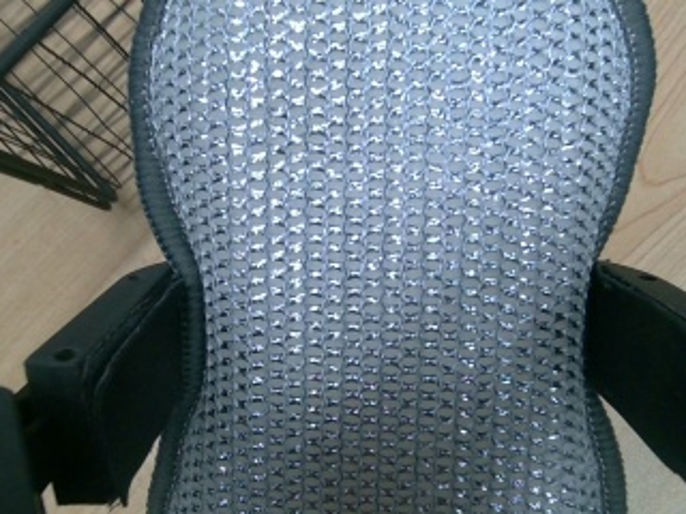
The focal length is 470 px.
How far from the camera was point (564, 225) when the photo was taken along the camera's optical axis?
0.080 metres

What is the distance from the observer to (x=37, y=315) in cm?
18.8

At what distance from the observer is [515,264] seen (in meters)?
0.079

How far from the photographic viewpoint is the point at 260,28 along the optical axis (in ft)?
0.240

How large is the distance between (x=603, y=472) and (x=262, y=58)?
95 millimetres

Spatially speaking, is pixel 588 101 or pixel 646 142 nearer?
pixel 588 101

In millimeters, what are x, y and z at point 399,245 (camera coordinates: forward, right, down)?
(78, 9, -2)

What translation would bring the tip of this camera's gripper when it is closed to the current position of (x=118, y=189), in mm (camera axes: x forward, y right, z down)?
(77, -100, -36)

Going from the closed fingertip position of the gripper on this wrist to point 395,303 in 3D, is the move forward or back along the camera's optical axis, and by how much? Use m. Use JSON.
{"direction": "back", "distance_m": 0.035}

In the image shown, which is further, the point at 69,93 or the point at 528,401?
the point at 69,93

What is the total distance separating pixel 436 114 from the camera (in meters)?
0.076

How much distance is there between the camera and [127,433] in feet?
0.216

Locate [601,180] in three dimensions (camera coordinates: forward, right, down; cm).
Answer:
(8.0, 4.4, -1.3)

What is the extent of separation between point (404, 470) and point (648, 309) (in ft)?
0.158

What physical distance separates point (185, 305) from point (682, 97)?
0.193 meters

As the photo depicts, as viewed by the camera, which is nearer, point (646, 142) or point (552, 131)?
point (552, 131)

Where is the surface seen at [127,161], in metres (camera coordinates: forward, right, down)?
(0.192, -0.090, -0.040)

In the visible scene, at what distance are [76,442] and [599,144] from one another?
0.298 ft

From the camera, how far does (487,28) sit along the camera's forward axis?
7.5 cm

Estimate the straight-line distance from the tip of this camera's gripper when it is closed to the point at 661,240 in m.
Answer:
0.123

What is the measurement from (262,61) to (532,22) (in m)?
0.044

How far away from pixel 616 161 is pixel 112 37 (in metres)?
0.194

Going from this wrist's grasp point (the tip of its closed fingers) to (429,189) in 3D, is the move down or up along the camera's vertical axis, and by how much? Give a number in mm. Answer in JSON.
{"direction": "up", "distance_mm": 19}

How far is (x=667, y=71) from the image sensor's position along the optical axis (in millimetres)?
177

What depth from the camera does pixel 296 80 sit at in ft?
0.243
